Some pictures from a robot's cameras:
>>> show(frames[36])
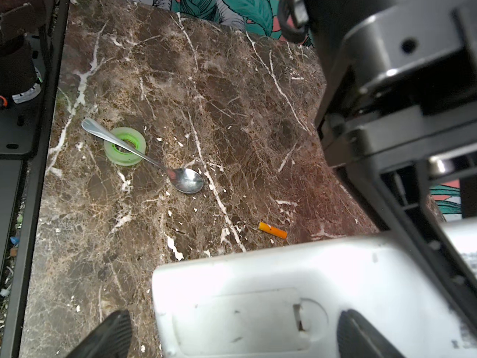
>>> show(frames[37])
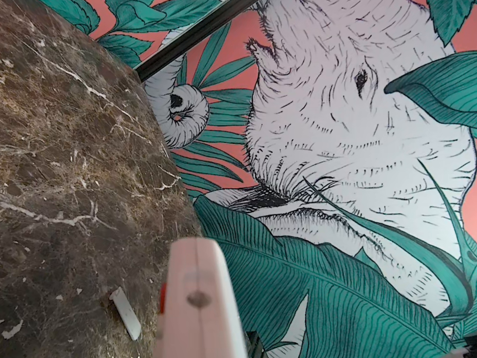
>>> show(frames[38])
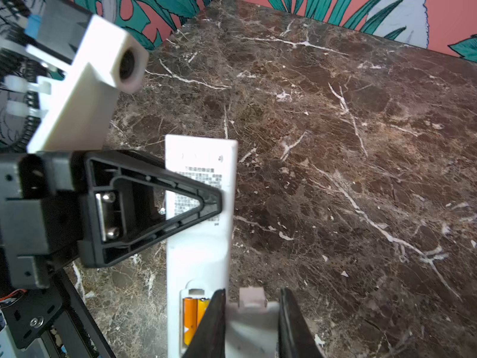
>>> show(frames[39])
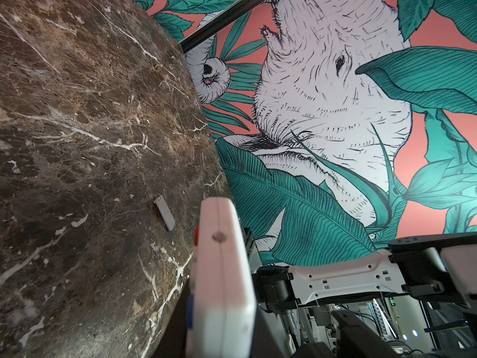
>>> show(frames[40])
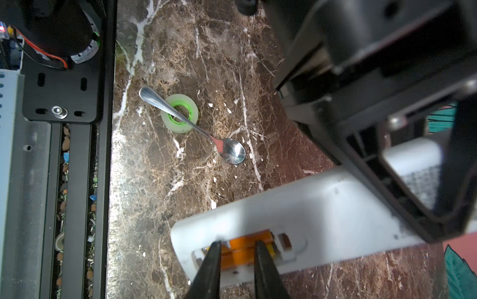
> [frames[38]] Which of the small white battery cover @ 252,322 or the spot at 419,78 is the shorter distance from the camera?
Depth-wise, of the small white battery cover @ 252,322 and the spot at 419,78, the nearer is the small white battery cover @ 252,322.
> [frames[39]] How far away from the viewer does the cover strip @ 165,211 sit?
From the look of it, the cover strip @ 165,211 is 35 cm from the camera.
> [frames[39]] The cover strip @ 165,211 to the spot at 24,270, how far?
Taking depth into account, the cover strip @ 165,211 and the spot at 24,270 are 20 cm apart.
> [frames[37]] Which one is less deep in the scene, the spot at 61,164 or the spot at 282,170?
Measured from the camera, the closer of the spot at 61,164 and the spot at 282,170 is the spot at 61,164.
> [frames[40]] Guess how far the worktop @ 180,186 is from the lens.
Measured from the camera, the worktop @ 180,186 is 24 cm away.
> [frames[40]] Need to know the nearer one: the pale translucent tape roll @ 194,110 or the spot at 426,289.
Looking at the pale translucent tape roll @ 194,110 and the spot at 426,289, what sits nearer the lens is the pale translucent tape roll @ 194,110.
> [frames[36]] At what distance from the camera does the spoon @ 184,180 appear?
From where the picture was taken, the spoon @ 184,180 is about 32 cm away.
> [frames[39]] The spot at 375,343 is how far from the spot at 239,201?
The distance from the spot at 239,201 to the spot at 375,343 is 69 cm.
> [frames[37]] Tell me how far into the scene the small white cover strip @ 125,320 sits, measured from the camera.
In camera coordinates, the small white cover strip @ 125,320 has a depth of 36 cm.
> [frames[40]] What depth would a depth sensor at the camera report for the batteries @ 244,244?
Along the camera's viewing axis, the batteries @ 244,244 are 10 cm out.
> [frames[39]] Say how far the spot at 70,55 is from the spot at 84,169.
Taking depth into account, the spot at 70,55 and the spot at 84,169 are 16 cm apart.
